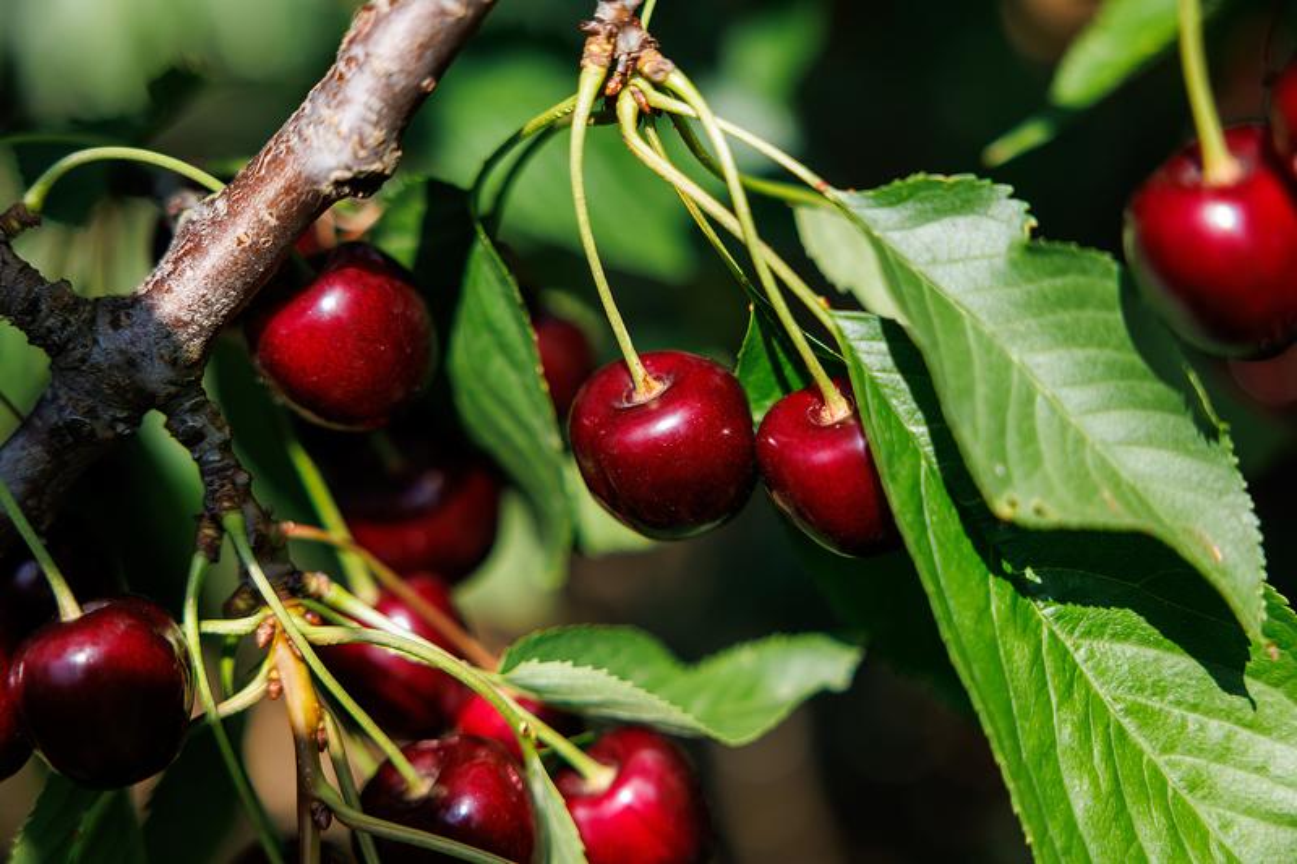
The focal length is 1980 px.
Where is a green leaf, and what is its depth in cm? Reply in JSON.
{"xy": [1059, 381], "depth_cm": 23.2}
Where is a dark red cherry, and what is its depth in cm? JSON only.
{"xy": [106, 692], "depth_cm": 24.2}
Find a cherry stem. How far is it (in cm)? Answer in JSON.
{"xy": [587, 232], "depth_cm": 26.0}
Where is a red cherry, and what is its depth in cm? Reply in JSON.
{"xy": [346, 341], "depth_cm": 27.0}
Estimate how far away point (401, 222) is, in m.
0.30
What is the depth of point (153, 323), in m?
0.26
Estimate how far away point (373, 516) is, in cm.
31.9
